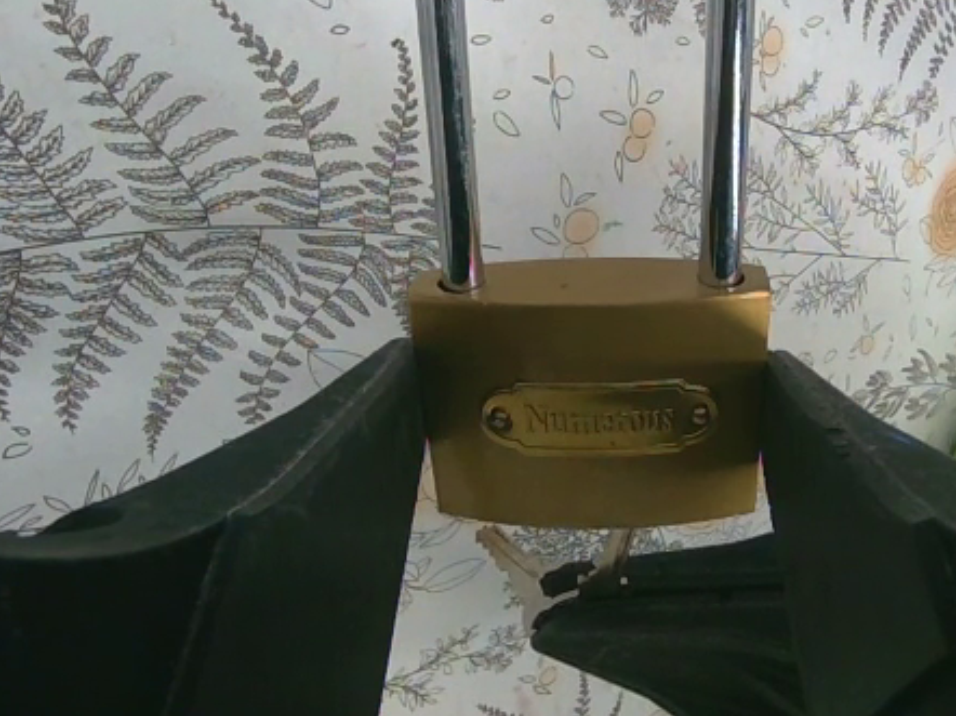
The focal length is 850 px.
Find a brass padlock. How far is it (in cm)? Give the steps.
Location: (589, 381)
Edge pixels: (431, 154), (745, 154)
Size in the image = 745 − 431 = 314 px
True size ≈ 4.5 cm
Depth = focal length × true size ÷ size in the image = 850 × 4.5 ÷ 314 = 12.2 cm
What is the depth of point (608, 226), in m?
0.260
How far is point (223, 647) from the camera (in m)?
0.071
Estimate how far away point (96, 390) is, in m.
0.183
